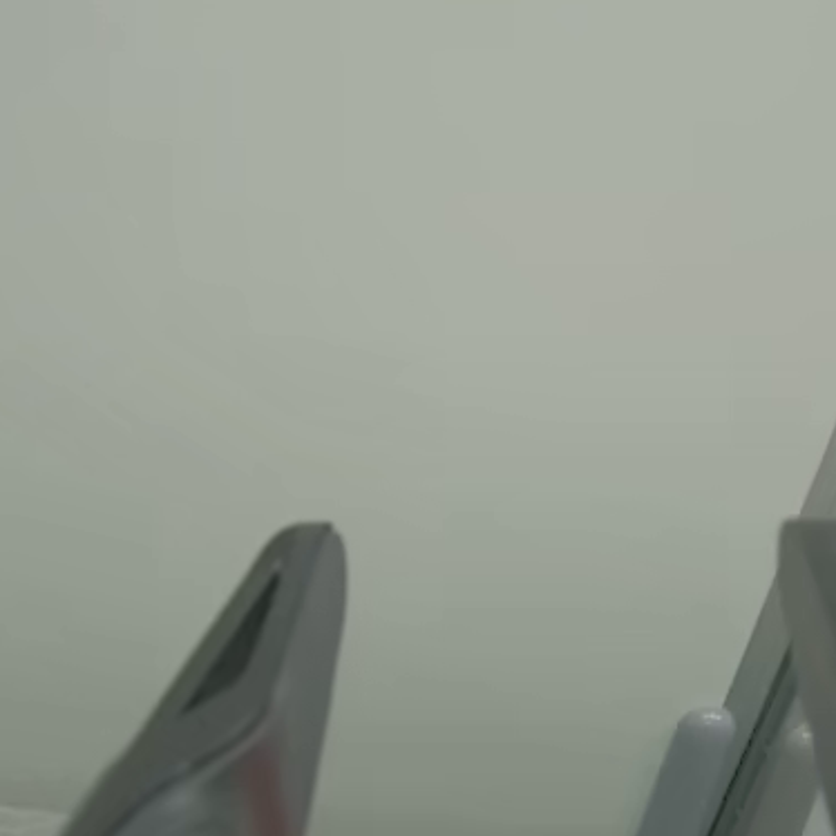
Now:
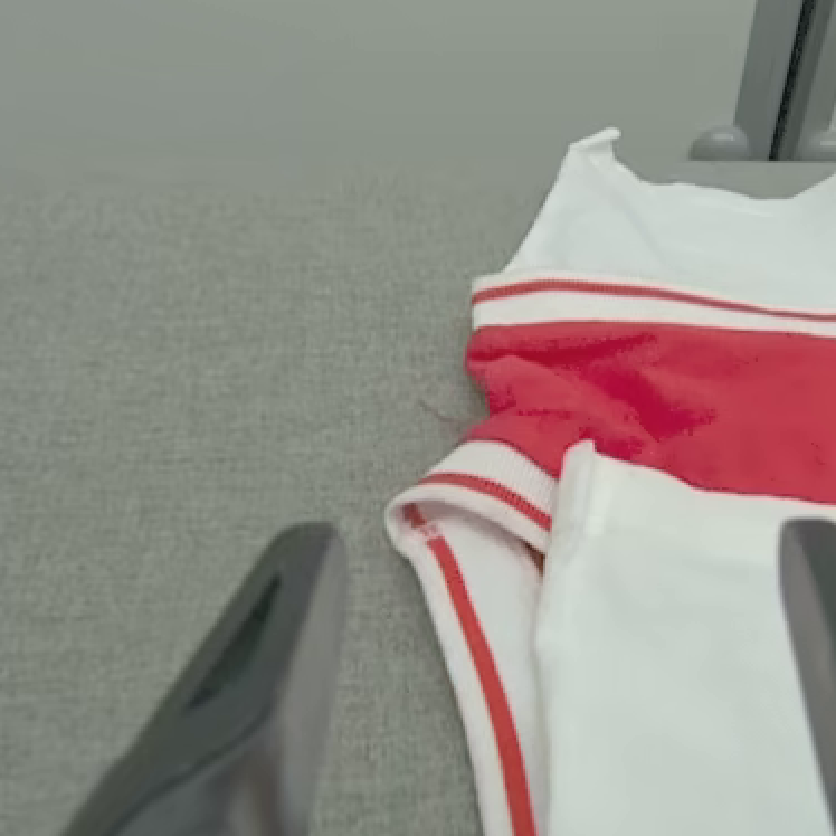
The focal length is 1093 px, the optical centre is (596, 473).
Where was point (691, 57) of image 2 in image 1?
[693, 647]
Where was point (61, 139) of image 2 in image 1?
[55, 634]
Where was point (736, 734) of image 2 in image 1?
out of view
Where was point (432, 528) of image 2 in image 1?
out of view
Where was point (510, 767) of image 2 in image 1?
out of view
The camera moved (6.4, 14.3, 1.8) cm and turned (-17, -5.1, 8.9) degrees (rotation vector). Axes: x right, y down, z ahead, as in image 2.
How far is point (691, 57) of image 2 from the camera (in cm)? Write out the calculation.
Match in image 1: (693, 647)
Lens distortion: small
Corrected for the turn = (693, 647) rotated by (17, 5.1, -8.9) degrees = (793, 296)
Shift in y = 296 − 57 = 239 px
Pixels from centre = 296 − 473 = -177 px
Depth = (focal length × move down − pixels from centre × move ahead) / shift = (1093 × 14.3 − (-177) × 1.8) / 239 = (15629.9 − (-318.6)) / 239 = 15948.5 / 239 = 66.7 cm
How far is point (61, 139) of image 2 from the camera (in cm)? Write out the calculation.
Match in image 1: (55, 634)
Lens distortion: too large to triangulate
Estimated depth ≈ 63.4 cm
